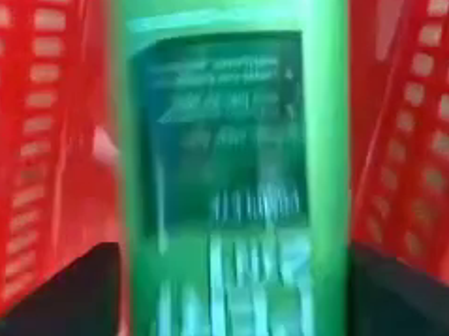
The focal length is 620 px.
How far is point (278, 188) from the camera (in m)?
0.089
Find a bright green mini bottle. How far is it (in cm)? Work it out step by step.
Position in the image: (228, 119)
Endpoints: (123, 214), (348, 214)
Size in the image = 348 - 123 = 225 px
Actual size ≈ 3.5 cm
Depth = focal length × actual size / size in the image = 620 × 3.5 / 225 = 9.6 cm
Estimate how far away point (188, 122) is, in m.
0.089
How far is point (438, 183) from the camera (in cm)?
12.2
